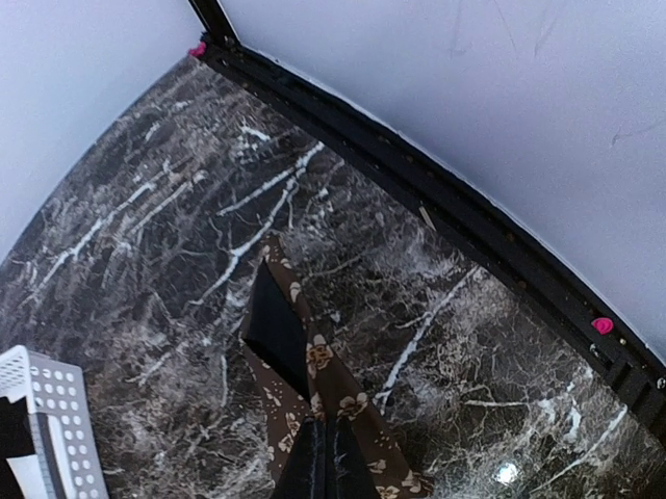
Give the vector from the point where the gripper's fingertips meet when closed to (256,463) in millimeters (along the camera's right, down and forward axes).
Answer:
(-51, 110, 142)

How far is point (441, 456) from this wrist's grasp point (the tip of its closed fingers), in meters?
0.167

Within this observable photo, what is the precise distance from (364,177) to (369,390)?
6.74 inches

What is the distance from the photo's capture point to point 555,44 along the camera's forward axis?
0.139 meters

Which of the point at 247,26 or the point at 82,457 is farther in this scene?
the point at 247,26

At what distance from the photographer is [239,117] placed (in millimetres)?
359

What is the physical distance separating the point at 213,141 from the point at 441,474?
0.368 metres

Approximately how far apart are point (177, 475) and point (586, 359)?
0.339 m

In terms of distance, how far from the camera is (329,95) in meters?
0.393

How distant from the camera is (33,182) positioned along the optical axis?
410 mm

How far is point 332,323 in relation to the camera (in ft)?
0.853

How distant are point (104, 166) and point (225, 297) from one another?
0.897 feet

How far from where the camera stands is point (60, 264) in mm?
360

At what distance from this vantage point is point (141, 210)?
34.9 cm

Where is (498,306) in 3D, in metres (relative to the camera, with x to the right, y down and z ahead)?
(0.127, 0.040, 0.234)

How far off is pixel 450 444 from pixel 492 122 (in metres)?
0.232

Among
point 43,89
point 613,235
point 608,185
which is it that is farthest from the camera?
point 43,89

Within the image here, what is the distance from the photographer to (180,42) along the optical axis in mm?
445

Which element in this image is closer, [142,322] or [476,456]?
[476,456]

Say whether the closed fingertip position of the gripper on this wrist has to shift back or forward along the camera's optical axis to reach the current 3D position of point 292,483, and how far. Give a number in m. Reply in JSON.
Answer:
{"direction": "back", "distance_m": 0.032}

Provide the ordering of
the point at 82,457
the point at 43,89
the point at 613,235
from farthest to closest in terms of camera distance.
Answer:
the point at 43,89, the point at 82,457, the point at 613,235

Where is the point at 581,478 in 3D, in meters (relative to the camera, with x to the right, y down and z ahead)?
(0.185, 0.164, 0.172)

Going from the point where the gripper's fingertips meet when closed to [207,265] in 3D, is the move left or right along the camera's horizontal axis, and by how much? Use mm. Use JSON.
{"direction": "left", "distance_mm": 102}

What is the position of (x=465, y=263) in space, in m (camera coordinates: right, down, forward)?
(0.106, 0.010, 0.251)

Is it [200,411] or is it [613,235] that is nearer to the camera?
[613,235]

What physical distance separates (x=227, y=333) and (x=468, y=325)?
0.186 metres

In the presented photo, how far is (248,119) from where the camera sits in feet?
1.164
